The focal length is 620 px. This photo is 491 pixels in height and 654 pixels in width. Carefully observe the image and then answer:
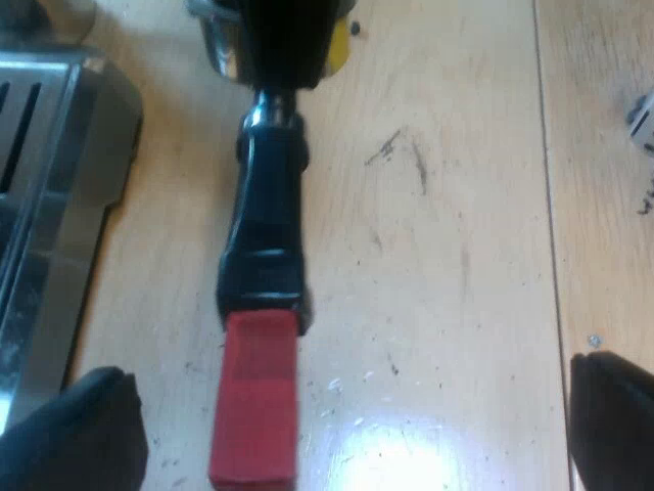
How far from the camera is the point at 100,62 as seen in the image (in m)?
0.324

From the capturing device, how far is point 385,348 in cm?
30.9

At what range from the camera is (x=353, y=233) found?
0.339 meters

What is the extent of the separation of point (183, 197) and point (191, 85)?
0.082 meters

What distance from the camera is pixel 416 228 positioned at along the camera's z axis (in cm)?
34.0

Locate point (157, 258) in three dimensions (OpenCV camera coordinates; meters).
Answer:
(-0.095, -0.002, 0.333)

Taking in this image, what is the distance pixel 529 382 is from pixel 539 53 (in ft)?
0.706

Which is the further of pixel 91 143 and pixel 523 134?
pixel 523 134

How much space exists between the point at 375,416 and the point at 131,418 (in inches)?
7.60

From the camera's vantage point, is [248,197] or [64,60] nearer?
[248,197]

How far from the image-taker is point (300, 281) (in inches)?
6.82

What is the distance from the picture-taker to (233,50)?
221 mm

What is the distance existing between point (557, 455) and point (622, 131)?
0.196m

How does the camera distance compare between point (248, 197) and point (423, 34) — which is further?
point (423, 34)

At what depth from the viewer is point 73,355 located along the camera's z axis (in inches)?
12.14

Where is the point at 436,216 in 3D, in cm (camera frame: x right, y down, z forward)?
(5.6, -2.5, 34.3)

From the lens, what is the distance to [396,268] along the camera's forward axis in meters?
0.329

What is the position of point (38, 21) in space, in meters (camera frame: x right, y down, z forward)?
(-0.179, -0.144, 0.377)

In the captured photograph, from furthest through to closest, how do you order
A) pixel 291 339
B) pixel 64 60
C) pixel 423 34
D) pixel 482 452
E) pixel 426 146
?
pixel 423 34
pixel 426 146
pixel 64 60
pixel 482 452
pixel 291 339

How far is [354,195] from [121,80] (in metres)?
0.141

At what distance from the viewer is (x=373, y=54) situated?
1.302 ft

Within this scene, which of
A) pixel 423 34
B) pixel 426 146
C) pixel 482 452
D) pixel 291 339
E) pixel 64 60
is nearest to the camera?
pixel 291 339

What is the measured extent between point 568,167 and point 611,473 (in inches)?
11.09
